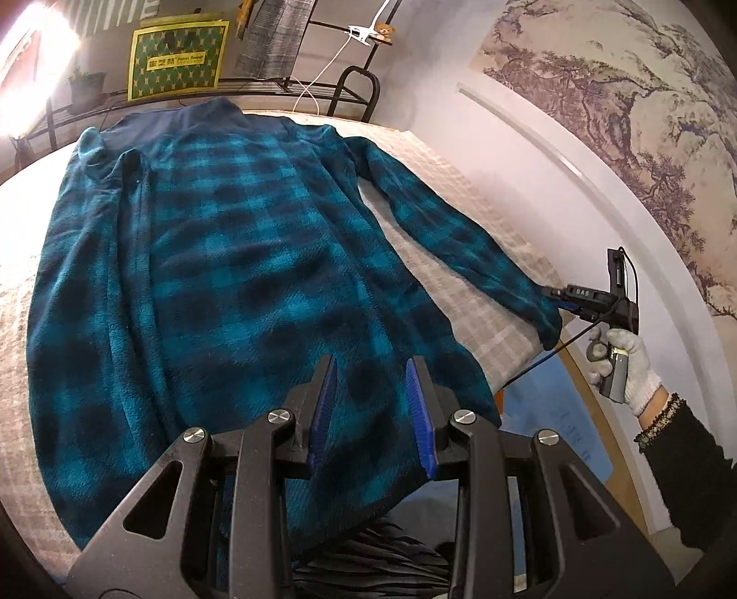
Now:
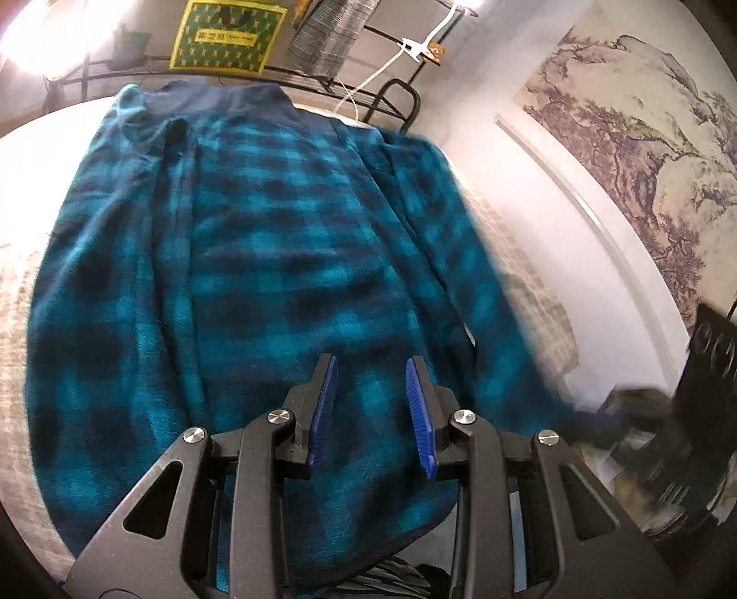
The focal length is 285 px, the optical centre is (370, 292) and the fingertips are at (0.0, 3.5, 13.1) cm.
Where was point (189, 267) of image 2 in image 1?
[149, 278]
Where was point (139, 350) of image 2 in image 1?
[112, 353]
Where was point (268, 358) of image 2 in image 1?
[223, 345]
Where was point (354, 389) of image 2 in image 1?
[308, 363]
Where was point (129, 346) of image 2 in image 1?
[105, 352]
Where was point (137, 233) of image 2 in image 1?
[105, 258]
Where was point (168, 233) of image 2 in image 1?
[131, 252]
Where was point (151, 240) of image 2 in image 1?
[117, 261]
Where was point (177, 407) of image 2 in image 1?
[143, 395]
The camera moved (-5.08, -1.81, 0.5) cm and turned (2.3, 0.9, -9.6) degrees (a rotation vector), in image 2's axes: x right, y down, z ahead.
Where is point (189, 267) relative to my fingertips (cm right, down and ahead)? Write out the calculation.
Match in image 1: (149, 278)
Lens distortion: too large to triangulate
Estimated depth ≈ 18.6 cm
Right of the camera ≈ -13.9 cm
Down from the camera ≈ -1.9 cm
From the fingertips = (right, down, depth) − fingertips = (-13.9, -1.9, 18.6) − (0.0, 3.5, 13.1) = (-13.9, -5.4, 5.5) cm
If I closed now, would that point be between the fingertips? no
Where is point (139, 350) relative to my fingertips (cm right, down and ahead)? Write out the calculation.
Match in image 1: (112, 353)
Lens distortion: too large to triangulate
Estimated depth ≈ 12.8 cm
Right of the camera ≈ -14.0 cm
Down from the camera ≈ 3.5 cm
From the fingertips = (right, down, depth) − fingertips = (-14.0, 3.5, 12.8) − (0.0, 3.5, 13.1) = (-14.0, 0.0, -0.3) cm
If I closed now, would that point be between the fingertips? no
